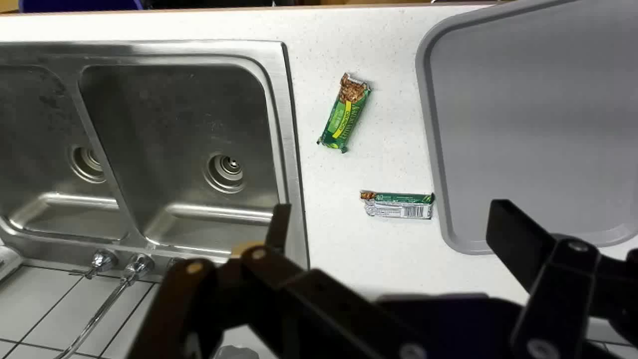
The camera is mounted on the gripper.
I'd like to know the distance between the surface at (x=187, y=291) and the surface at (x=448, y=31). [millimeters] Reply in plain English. Taking depth into account, the surface at (x=187, y=291) and the surface at (x=448, y=31) are 493mm apart.
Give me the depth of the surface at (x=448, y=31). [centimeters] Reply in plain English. The depth of the surface at (x=448, y=31) is 48.7cm.
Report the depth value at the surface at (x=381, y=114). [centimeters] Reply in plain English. From where the picture was taken, the surface at (x=381, y=114) is about 57.2cm away.
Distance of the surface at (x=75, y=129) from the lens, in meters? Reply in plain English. The distance between the lens and the surface at (x=75, y=129) is 0.872m.
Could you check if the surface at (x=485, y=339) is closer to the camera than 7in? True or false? true
